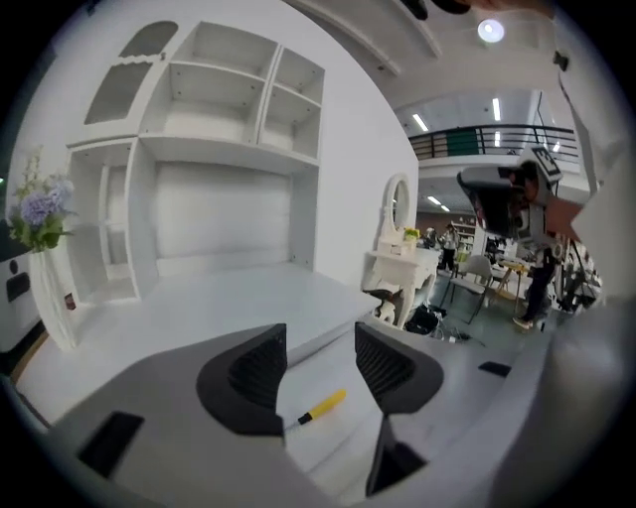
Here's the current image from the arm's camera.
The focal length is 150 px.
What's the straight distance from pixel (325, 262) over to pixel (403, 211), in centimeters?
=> About 126.8 cm, straight-line.
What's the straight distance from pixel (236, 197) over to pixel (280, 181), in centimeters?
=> About 26.4 cm, straight-line.
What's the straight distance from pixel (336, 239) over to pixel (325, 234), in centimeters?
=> About 11.7 cm, straight-line.
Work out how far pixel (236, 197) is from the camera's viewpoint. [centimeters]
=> 66.2 cm or so.
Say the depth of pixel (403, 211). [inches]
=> The camera is 65.0 in from pixel (403, 211).
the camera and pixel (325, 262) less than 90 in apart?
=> yep
